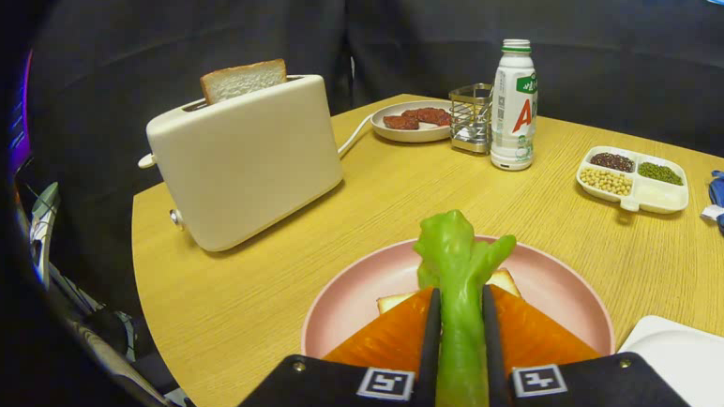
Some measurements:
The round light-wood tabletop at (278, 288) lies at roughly 273 mm from the camera.
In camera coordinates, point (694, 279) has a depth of 133 mm.
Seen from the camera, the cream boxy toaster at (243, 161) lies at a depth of 299 mm.
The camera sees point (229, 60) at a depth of 700 mm.
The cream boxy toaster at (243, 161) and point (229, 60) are 619 mm apart.
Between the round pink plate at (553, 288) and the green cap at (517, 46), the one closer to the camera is the round pink plate.
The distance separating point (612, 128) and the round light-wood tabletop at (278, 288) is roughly 685 mm.
